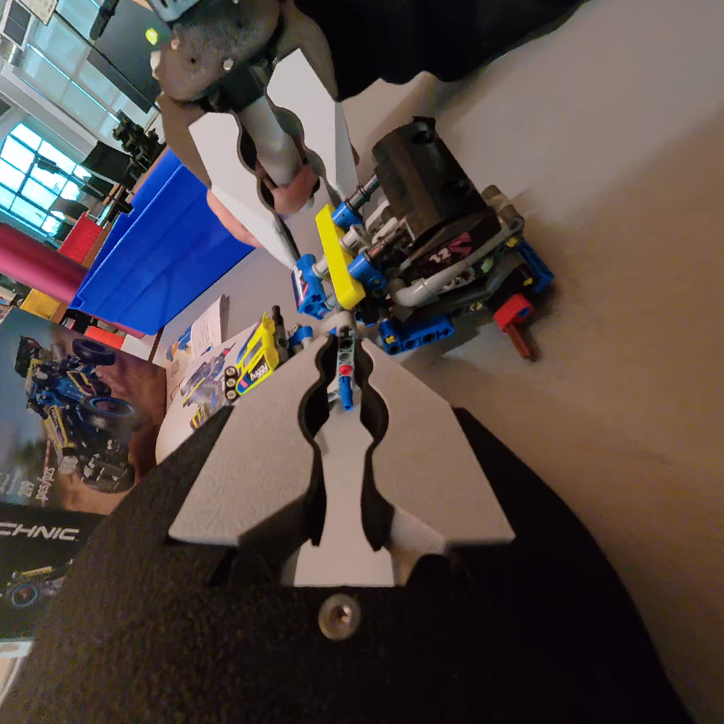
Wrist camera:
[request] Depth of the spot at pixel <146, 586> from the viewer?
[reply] 5.3 cm
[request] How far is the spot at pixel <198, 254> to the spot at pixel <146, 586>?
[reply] 40.5 cm
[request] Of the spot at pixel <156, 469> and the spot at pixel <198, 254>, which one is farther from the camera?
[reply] the spot at pixel <198, 254>
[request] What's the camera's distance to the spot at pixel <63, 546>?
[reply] 20.1 cm
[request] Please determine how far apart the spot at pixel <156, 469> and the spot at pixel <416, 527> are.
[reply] 5.7 cm
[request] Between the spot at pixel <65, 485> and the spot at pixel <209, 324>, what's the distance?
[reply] 18.5 cm
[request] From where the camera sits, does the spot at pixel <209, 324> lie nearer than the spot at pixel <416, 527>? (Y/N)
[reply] N
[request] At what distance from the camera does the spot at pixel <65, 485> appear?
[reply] 22.2 cm
